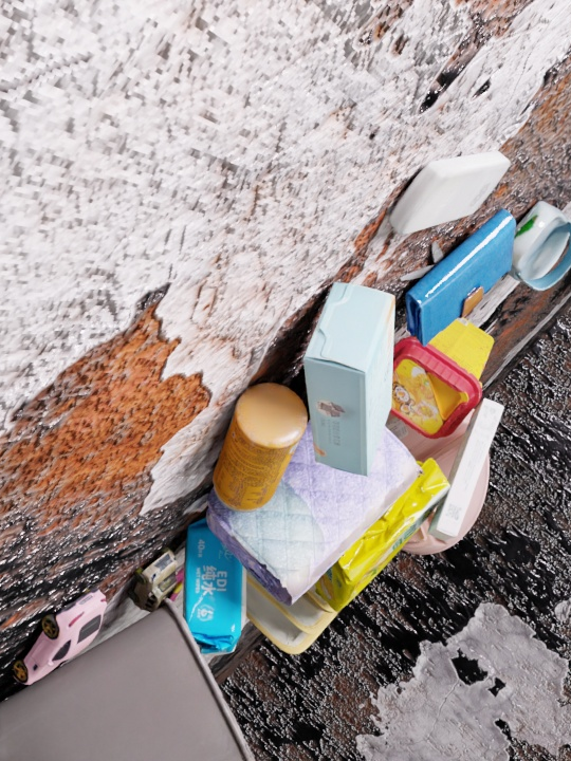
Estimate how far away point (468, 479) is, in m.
1.083
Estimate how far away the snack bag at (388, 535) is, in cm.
110.6
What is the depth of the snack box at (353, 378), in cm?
78.0
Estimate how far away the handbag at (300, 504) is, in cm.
96.1
